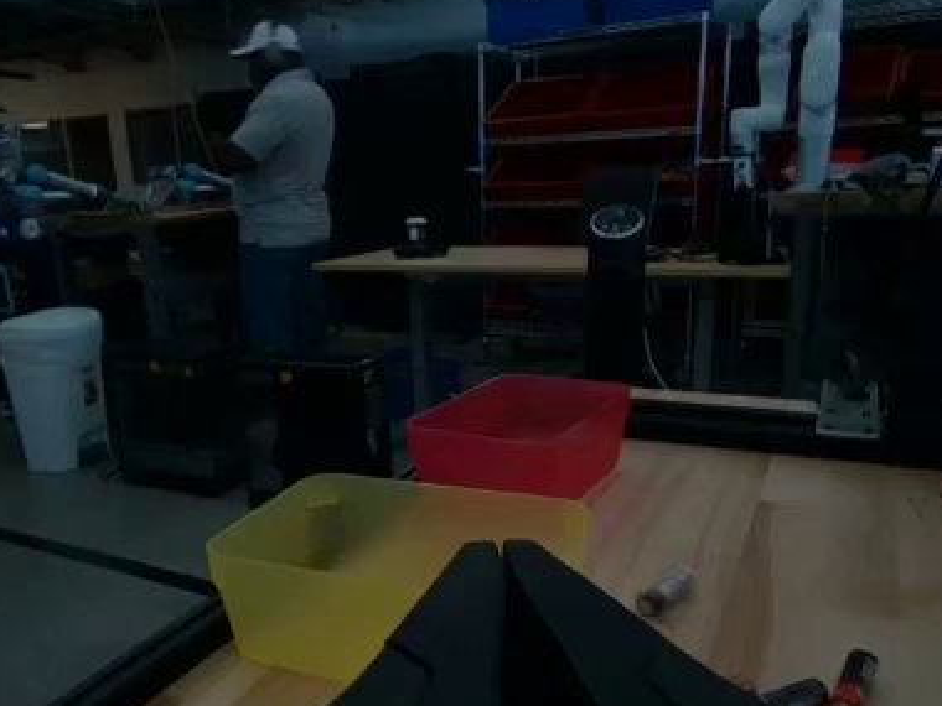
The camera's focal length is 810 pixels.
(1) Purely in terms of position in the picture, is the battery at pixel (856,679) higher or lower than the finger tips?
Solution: The battery at pixel (856,679) is lower in the picture.
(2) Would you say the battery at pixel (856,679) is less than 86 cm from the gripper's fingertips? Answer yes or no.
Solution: Yes
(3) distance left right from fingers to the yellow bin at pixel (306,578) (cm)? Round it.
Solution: The side-to-side move that centers the gripper on the yellow bin at pixel (306,578) is 7 cm to the left.
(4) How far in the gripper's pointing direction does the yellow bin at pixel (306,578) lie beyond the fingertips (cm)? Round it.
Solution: Counting only the direction the gripper points, the yellow bin at pixel (306,578) is ahead of the jaw tips by 25 cm.
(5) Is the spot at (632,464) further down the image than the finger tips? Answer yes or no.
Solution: No.
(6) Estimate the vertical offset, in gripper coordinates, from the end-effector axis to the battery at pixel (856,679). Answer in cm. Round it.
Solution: The TCP, moving up or down in the end effector's frame to center on the battery at pixel (856,679), needs to go 18 cm down.
